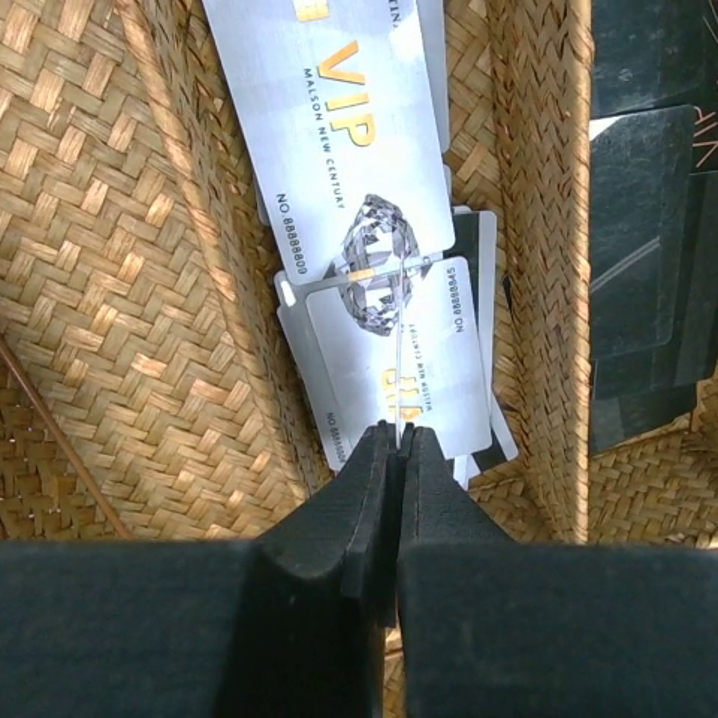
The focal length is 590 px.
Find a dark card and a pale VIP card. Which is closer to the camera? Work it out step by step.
Dark card: at (639, 150), depth ~ 18.5 cm
Pale VIP card: at (329, 90), depth ~ 16.2 cm
Depths: 16.2 < 18.5
Closer to the camera: pale VIP card
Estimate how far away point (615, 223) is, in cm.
19.6
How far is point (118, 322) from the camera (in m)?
0.19
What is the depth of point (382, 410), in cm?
21.8
